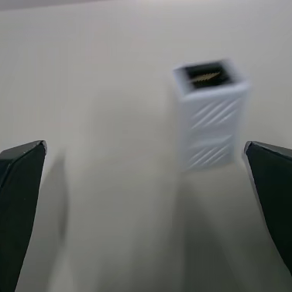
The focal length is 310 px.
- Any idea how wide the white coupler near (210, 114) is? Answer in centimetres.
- 2.0 cm.
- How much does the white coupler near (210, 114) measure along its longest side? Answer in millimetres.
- 38 mm.
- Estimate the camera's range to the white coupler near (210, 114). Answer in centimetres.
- 9.9 cm.
